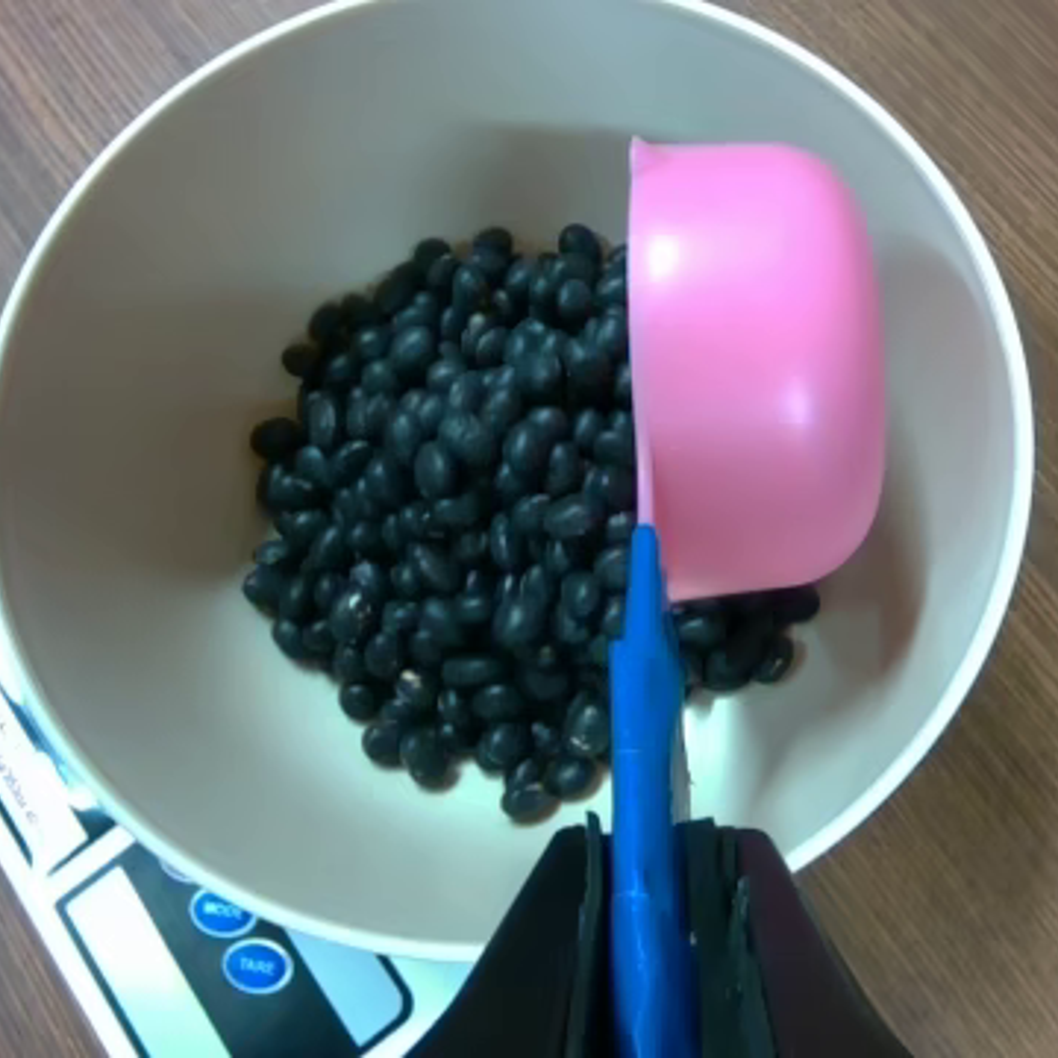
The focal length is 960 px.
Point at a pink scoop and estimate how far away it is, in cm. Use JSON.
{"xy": [753, 304], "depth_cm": 12.5}
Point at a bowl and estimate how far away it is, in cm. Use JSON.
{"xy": [401, 121], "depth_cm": 19.1}
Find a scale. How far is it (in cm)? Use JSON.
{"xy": [198, 983], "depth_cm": 20.4}
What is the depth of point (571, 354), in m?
0.20
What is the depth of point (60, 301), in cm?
15.9
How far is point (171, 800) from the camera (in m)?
0.14
